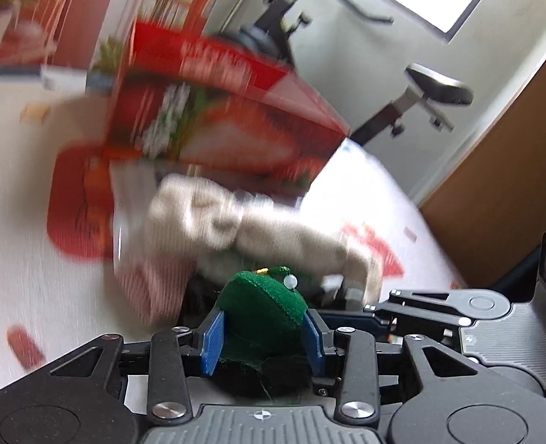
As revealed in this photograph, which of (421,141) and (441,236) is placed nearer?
(441,236)

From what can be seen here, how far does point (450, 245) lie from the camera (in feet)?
2.347

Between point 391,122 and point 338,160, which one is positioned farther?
point 391,122

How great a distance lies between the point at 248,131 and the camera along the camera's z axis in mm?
378

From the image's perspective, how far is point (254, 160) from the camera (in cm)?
41.5

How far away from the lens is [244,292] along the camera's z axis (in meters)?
0.152

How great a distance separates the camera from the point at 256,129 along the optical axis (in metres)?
0.380

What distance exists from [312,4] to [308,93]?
1.055 metres

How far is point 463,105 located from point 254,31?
815 mm

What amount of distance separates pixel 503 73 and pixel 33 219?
57.76 inches

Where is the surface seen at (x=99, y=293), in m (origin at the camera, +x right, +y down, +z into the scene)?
(-0.142, 0.057, 0.230)

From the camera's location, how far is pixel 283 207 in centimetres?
40.2

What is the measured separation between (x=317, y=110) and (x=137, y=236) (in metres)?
0.349

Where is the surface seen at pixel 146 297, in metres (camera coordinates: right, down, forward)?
(-0.099, 0.058, 0.231)

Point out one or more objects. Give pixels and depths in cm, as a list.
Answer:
- beige knit cloth [252,229]: 27.7 cm
- green stuffed sachet [263,308]: 14.9 cm
- exercise bike [419,92]: 92.3 cm
- red strawberry box [218,114]: 34.6 cm

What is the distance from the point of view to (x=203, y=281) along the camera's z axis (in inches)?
9.30

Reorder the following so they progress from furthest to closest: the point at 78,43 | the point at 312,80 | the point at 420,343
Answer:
the point at 312,80 > the point at 78,43 > the point at 420,343

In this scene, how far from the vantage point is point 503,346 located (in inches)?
5.21
